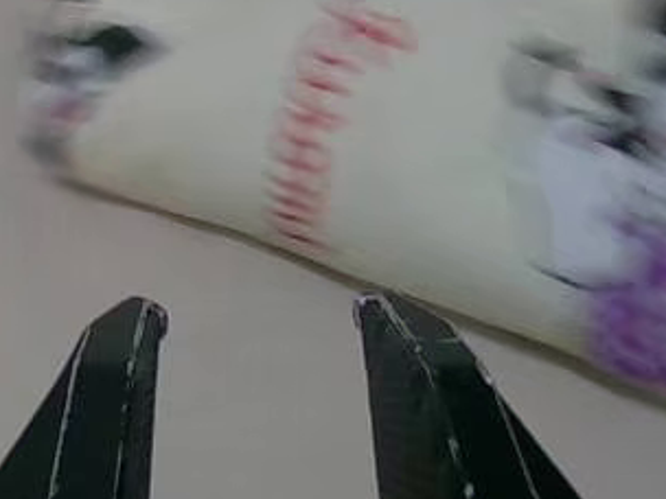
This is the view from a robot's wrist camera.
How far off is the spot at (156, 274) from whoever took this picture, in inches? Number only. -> 21.0
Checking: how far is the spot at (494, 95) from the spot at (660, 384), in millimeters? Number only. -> 159
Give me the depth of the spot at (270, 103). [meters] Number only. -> 0.494
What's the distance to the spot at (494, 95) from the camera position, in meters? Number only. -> 0.471
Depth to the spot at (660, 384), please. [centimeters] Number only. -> 45.3
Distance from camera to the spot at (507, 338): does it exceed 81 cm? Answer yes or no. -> no
